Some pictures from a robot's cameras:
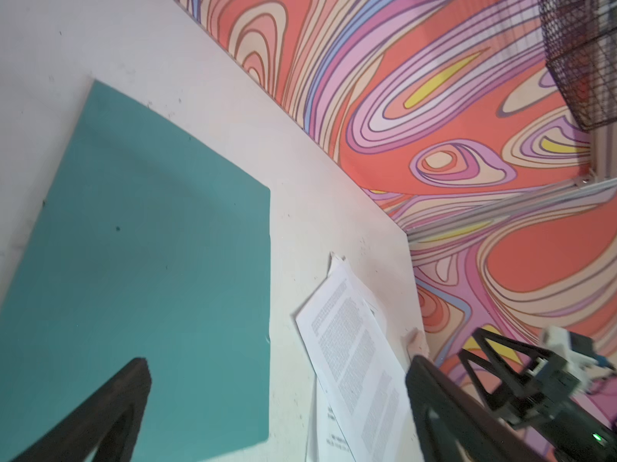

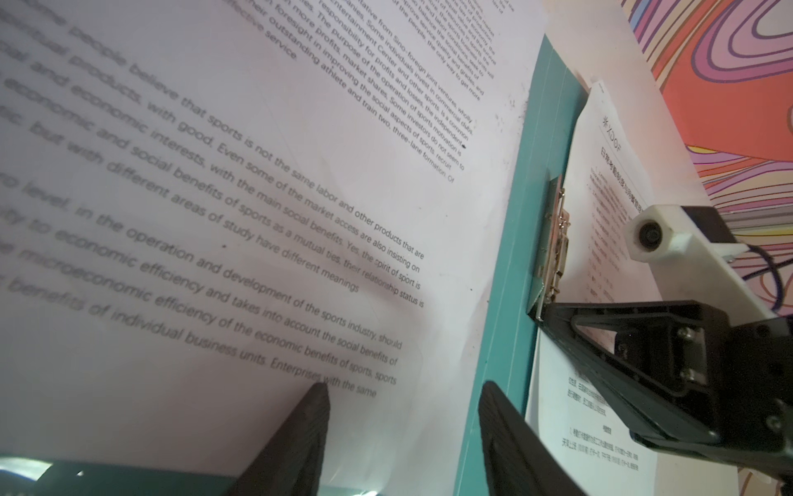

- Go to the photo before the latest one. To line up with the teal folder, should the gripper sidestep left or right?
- left
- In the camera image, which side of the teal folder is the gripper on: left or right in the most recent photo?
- left
